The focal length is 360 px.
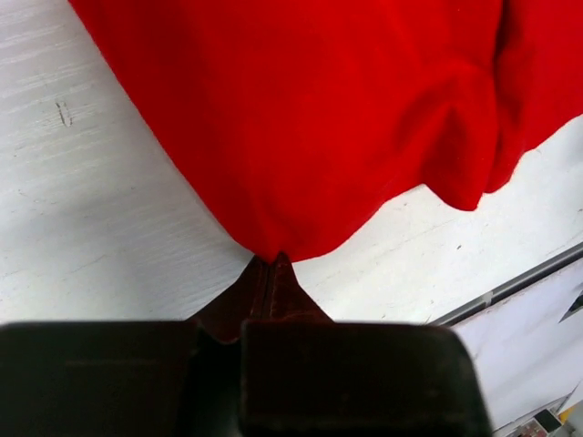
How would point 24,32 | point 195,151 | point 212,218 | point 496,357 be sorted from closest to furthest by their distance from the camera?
point 24,32 < point 195,151 < point 212,218 < point 496,357

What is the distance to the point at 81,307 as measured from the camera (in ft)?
0.422

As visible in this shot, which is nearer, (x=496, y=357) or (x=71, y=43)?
(x=71, y=43)

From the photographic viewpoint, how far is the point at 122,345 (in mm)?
34

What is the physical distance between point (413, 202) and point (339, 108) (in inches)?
2.85

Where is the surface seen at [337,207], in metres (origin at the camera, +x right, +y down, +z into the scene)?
(0.020, -0.006, 0.137)

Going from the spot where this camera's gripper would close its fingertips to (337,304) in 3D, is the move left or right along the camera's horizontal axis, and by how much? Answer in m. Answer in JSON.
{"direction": "right", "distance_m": 0.034}

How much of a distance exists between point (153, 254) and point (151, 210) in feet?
0.061

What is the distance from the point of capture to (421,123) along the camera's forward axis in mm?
128

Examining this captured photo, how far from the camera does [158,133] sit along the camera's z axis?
102mm

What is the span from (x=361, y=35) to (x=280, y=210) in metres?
0.062

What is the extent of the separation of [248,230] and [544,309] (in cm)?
31.7

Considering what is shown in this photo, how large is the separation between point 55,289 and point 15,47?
76 mm

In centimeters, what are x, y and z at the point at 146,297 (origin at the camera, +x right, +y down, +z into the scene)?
(-5.3, 2.9, 13.8)

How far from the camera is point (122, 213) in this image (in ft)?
0.377

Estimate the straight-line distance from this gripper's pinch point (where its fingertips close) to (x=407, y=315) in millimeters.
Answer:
125

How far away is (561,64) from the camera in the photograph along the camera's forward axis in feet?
0.464

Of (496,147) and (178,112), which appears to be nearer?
(178,112)

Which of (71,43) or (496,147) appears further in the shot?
(496,147)

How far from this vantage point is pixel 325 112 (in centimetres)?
11.6

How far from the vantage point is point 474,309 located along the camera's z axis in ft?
0.871

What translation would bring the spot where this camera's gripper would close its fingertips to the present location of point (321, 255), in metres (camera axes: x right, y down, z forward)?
(0.021, -0.003, 0.003)

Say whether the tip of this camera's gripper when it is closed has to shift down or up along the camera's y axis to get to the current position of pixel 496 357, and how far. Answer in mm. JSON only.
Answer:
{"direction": "down", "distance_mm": 116}

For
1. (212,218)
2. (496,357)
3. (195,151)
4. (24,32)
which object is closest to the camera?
(24,32)

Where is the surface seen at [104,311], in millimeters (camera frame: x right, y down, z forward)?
(-68, 34, 134)

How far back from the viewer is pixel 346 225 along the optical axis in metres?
0.145

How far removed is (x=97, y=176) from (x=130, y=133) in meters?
0.017
